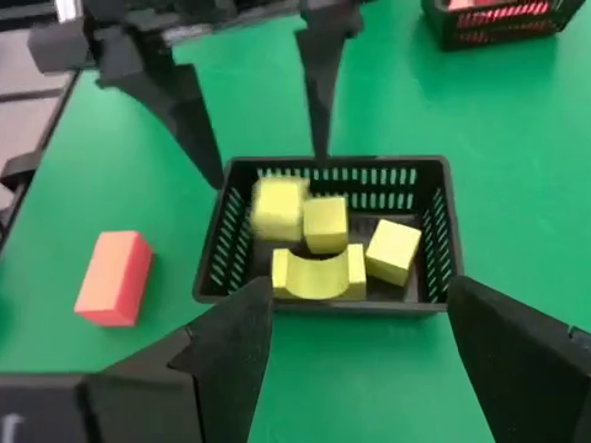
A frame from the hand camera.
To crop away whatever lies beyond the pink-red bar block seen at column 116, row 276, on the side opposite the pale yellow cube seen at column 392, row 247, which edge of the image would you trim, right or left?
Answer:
left
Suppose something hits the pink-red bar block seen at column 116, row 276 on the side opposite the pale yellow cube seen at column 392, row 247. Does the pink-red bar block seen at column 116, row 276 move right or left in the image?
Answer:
right
